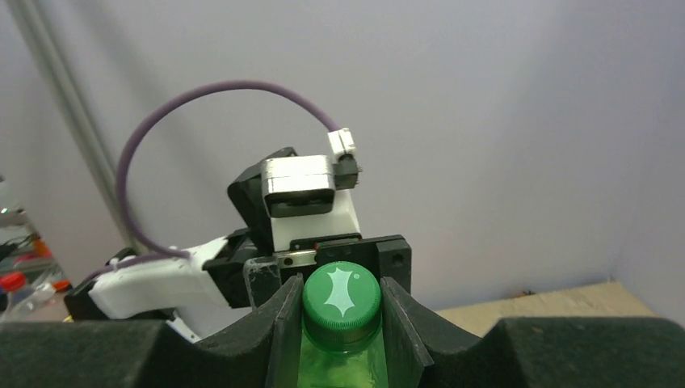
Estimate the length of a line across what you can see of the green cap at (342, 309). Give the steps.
Real size ≈ 3.0 cm
Edge pixels: (342, 261), (342, 351)
Size in the image = 351 − 261 = 90 px
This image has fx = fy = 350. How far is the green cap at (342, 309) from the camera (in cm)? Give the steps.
Depth = focal length × real size ÷ size in the image = 350 × 3.0 ÷ 90 = 11.7 cm
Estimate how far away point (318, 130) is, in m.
0.634
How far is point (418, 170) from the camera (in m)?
0.684
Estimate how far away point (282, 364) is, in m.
0.081
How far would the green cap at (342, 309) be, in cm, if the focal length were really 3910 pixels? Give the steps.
Depth = focal length × real size ÷ size in the image = 3910 × 3.0 ÷ 90 = 130.3 cm
